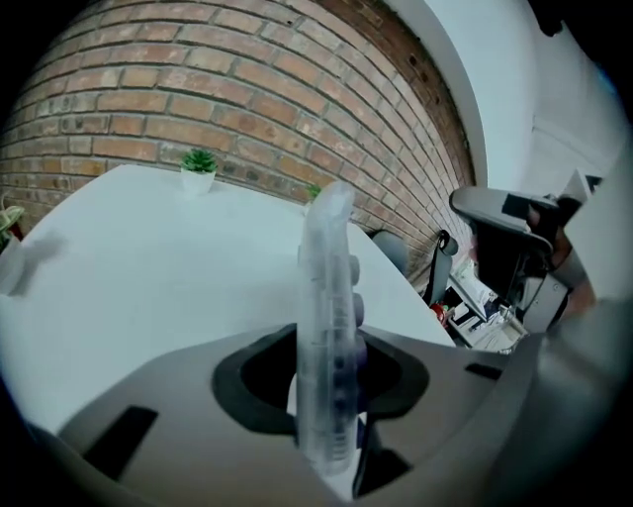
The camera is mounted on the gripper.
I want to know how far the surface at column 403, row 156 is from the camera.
44.6 cm
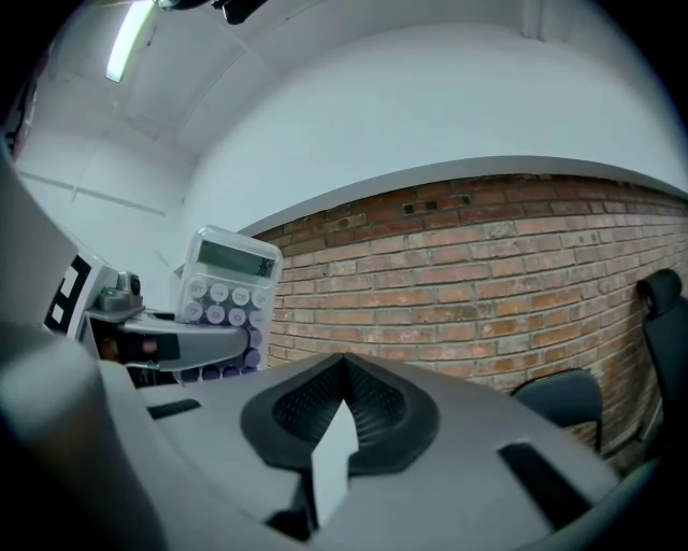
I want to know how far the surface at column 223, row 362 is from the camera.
10.5 cm
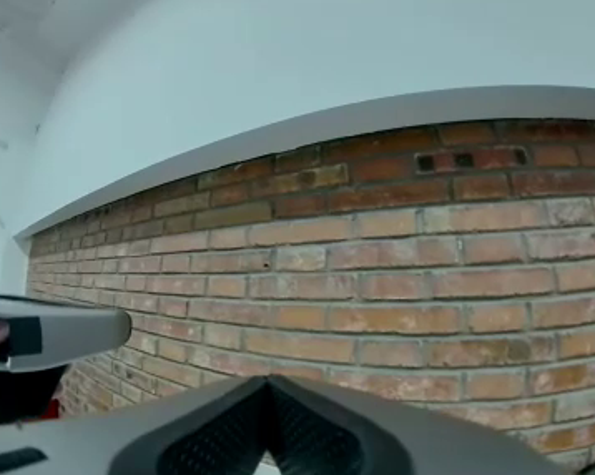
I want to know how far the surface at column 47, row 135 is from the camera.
106.8 cm
